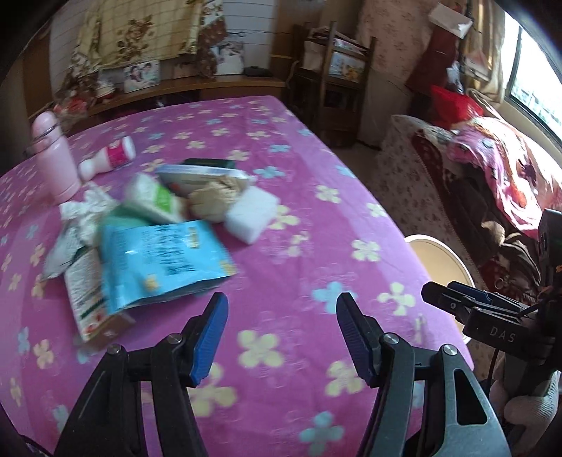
What distance separates point 395,354 from the camera, in centimetres?
Close to 6.2 cm.
farther from camera: point 184,98 or point 284,93?
Point 284,93, by depth.
How far is point 175,260 from me, looking through this camera, in centimetres?
The depth is 16.1 cm.
point 210,220 vs point 327,143, which is further away
Point 327,143 sits farther back.
How far does point 175,260 sit from point 184,98, in centimetres?
142.7 cm or so.
At what distance from the camera does point 211,309 appear, in centimetres?
Close to 9.8 cm.
